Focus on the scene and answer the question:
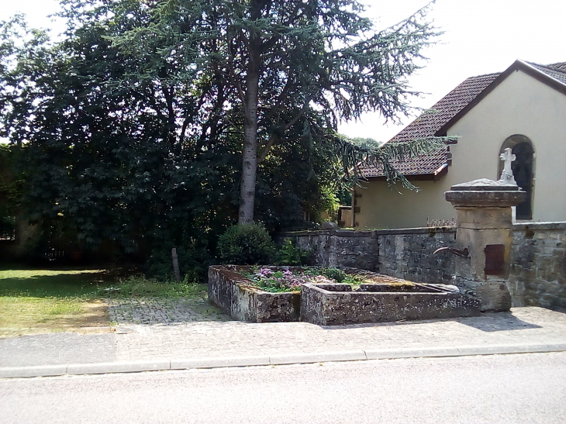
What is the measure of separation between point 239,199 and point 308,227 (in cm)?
312

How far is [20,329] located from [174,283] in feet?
25.9

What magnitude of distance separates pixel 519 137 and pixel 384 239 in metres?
6.70

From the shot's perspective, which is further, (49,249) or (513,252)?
(49,249)

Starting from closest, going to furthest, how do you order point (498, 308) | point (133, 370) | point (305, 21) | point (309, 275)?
point (133, 370), point (498, 308), point (309, 275), point (305, 21)

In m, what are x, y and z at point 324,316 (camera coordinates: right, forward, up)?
(0.67, 8.39, -1.70)

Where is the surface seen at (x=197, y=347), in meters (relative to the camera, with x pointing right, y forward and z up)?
(-1.16, 7.02, -1.84)

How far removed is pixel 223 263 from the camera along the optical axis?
15781mm

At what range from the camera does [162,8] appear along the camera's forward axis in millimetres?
15766

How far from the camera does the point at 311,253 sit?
1669 cm

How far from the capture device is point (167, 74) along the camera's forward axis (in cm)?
1761

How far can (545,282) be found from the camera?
997 cm

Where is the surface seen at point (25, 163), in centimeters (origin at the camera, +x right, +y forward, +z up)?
(-898, 1808, 168)

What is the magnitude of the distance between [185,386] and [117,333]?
8.52ft

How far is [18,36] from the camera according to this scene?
1884cm

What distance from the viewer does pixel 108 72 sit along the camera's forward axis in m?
18.0

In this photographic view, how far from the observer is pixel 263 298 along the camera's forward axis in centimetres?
936

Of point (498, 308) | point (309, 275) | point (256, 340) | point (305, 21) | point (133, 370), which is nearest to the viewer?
point (133, 370)

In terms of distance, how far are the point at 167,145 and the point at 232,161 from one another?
2.42 m

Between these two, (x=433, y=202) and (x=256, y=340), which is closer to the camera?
(x=256, y=340)

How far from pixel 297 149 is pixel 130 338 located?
13722 mm

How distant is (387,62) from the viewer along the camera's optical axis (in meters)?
17.3
